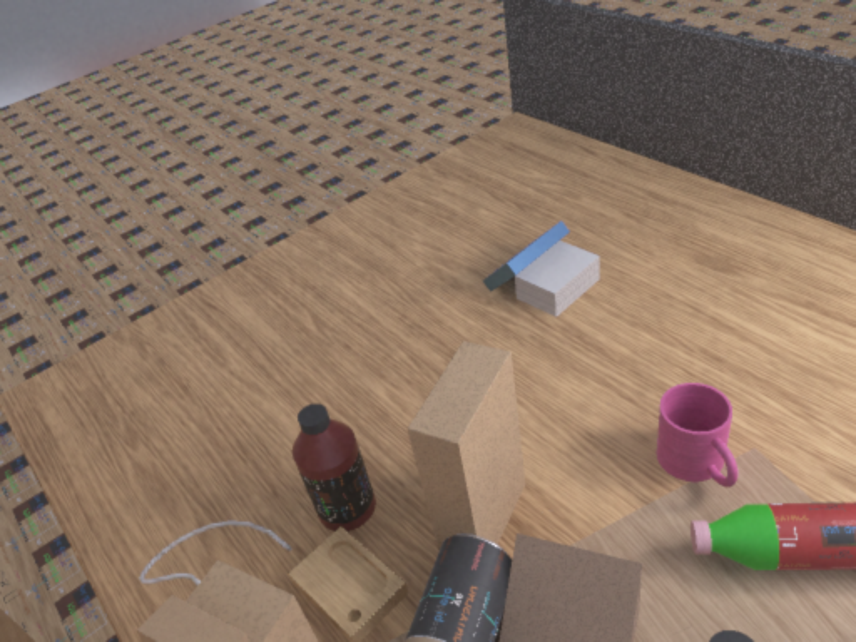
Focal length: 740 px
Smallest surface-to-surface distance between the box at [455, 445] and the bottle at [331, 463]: 94 mm
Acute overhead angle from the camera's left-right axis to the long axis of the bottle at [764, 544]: 5 degrees
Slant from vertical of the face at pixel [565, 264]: 90 degrees
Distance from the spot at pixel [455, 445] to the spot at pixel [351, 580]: 221 mm
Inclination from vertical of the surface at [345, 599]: 90 degrees
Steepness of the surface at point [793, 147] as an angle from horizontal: 90 degrees
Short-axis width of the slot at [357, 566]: 25 mm
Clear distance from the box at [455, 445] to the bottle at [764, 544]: 174 mm
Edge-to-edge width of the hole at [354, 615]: 13 mm
